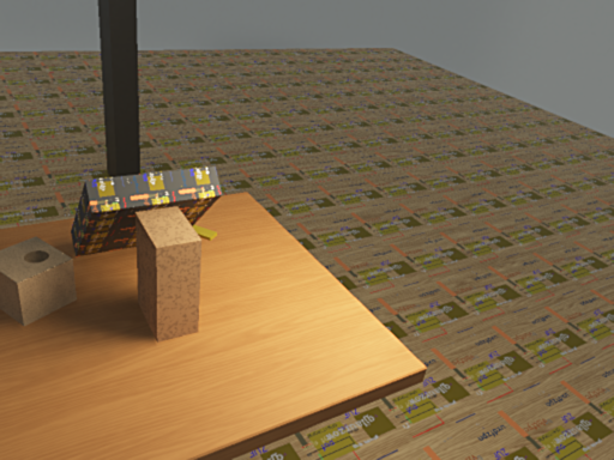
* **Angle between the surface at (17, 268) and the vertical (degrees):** 90
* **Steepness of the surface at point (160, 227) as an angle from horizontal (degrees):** 0
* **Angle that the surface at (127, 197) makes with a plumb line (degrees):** 46
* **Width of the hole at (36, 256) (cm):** 3.1
